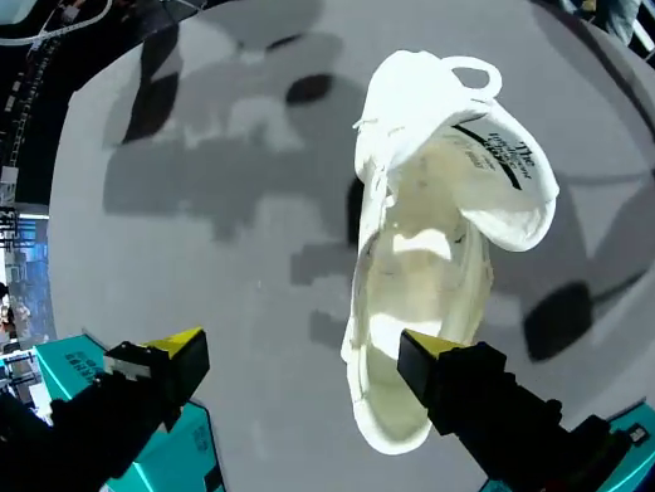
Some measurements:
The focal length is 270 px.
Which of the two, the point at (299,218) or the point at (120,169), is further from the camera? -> the point at (120,169)
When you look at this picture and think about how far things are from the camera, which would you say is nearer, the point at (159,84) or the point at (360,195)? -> the point at (360,195)
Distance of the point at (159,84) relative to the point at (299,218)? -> 326 mm
